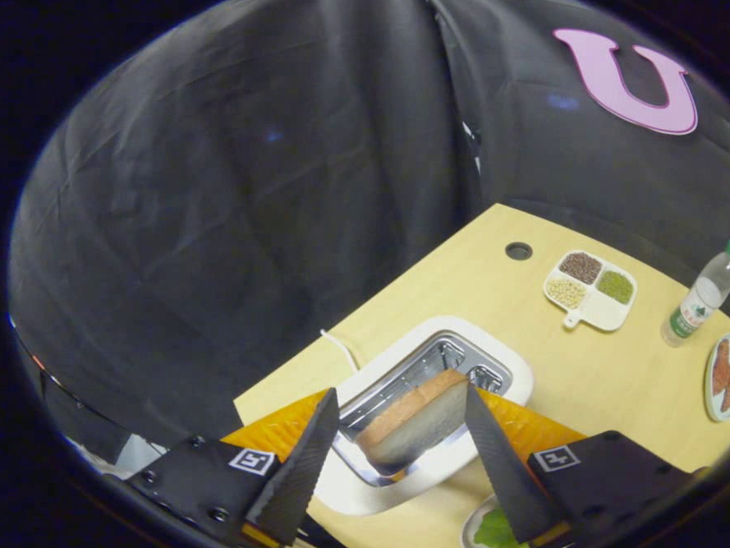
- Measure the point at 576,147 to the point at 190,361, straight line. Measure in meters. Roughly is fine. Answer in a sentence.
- The point at 576,147 and the point at 190,361 are 1.21 m apart.
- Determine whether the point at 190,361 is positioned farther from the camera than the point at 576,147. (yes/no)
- yes
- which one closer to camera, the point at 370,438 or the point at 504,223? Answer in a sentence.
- The point at 370,438 and the point at 504,223 differ in depth, and the closer of them is the point at 370,438.
